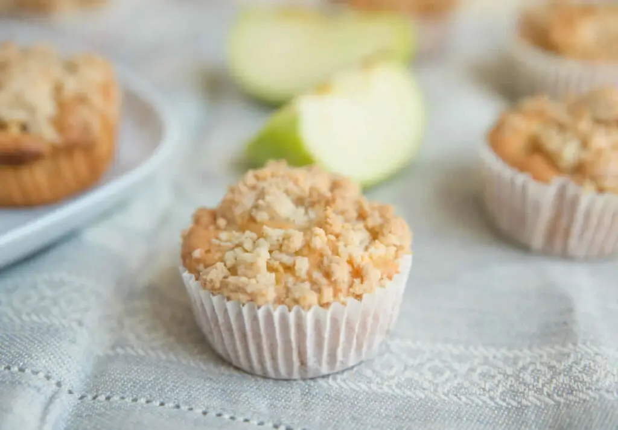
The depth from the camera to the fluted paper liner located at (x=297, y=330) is 27.7 cm.
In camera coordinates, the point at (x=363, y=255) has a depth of 28.1 cm.
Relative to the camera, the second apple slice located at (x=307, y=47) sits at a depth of 45.3 cm.
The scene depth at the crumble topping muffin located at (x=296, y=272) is 27.6 cm.
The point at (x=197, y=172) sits 39.5 cm from the camera.
